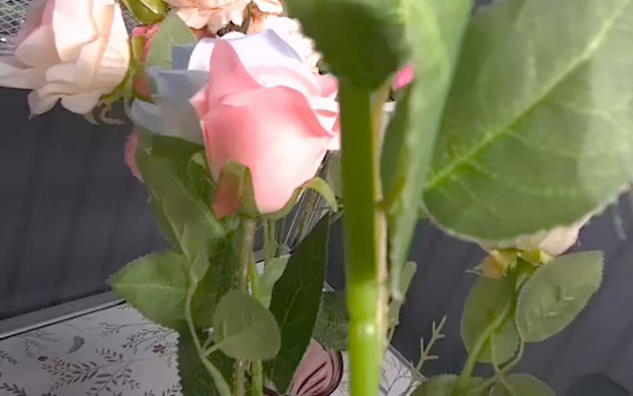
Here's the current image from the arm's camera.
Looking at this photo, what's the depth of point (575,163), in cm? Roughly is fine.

8

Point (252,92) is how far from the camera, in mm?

191

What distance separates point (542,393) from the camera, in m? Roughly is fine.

0.29

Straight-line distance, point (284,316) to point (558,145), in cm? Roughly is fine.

16

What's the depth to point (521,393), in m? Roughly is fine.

0.29

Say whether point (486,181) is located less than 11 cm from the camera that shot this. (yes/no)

Yes.

